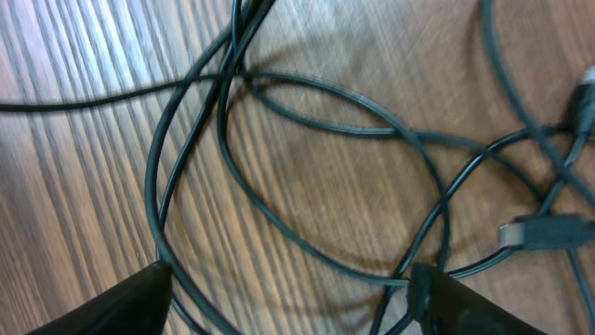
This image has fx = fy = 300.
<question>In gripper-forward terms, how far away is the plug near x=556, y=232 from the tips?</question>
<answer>0.025 m</answer>
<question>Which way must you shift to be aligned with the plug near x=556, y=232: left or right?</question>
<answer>right</answer>
